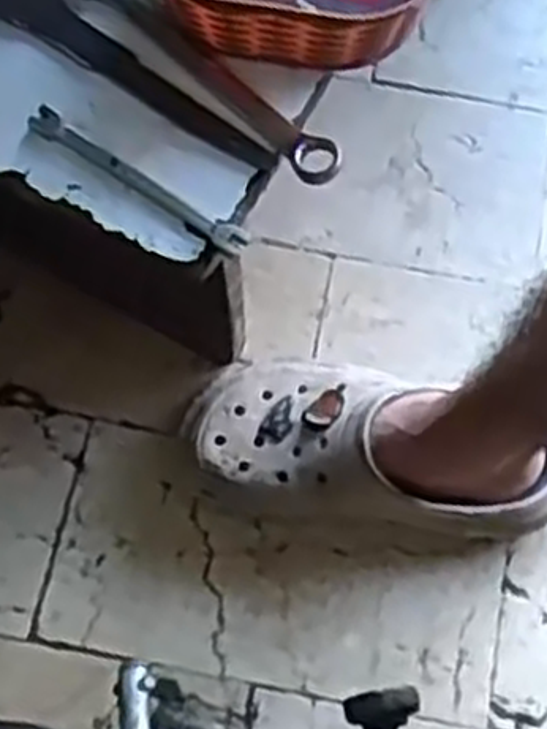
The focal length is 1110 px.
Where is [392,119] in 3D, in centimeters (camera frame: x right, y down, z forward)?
(9.3, -19.1, 85.0)

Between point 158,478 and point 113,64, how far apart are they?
0.300 m

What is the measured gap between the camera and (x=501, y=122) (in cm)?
86.1

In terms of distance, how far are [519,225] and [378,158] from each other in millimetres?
119

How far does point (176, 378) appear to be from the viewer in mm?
802

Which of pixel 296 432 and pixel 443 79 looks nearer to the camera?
pixel 296 432

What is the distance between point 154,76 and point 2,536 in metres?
0.338

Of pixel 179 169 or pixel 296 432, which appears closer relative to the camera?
pixel 179 169

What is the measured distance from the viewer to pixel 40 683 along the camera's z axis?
0.746 meters

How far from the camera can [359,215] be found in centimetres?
83.4

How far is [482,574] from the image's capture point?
2.498ft

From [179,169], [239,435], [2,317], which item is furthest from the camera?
[2,317]

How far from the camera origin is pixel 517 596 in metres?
0.758

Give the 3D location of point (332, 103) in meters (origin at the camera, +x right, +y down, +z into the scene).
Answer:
(0.046, -0.202, 0.843)

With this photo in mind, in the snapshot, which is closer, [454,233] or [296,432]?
[296,432]

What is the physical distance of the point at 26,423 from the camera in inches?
31.23

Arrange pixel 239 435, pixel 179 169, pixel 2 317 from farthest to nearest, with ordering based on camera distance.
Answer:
1. pixel 2 317
2. pixel 239 435
3. pixel 179 169

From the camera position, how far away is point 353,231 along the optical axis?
0.832 m

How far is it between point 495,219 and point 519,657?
313mm

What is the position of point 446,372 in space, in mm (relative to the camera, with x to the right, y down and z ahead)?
(124, 5, 799)

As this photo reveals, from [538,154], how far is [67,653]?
1.626 ft

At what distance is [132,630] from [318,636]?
121 mm

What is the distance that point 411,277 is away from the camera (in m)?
0.825
